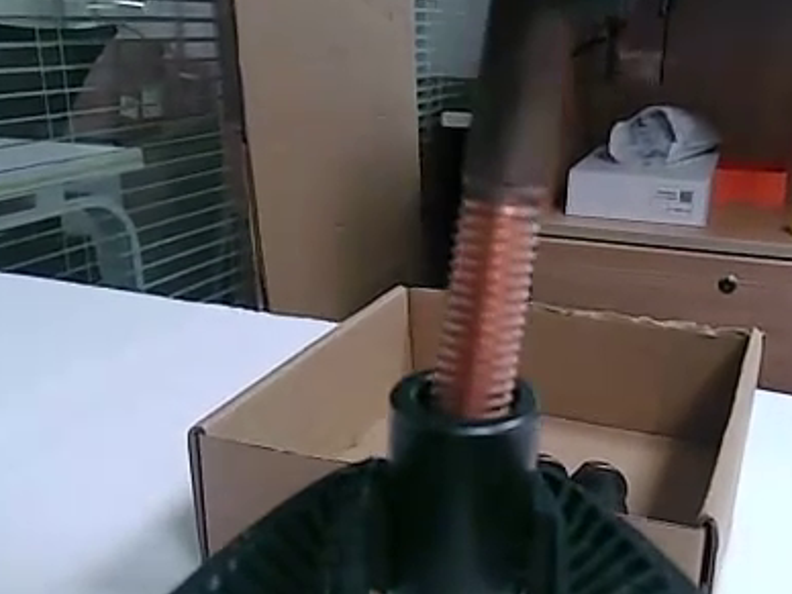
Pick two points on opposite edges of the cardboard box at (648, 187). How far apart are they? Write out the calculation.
Real span ~ 18.8 cm
Endpoints: (569, 185), (711, 190)
Apparent span = sqrt((711 - 569)**2 + (190 - 185)**2) = 142 px
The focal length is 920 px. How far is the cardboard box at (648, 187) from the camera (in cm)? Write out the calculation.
Distance from the camera = focal length * real span / apparent span = 920 * 18.8 / 142 = 121.8 cm
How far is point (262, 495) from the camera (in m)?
0.281
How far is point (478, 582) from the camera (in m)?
0.126
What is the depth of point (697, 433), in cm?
39.6
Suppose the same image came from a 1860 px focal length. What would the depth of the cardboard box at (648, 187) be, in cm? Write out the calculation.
Distance from the camera = focal length * real span / apparent span = 1860 * 18.8 / 142 = 246.3 cm
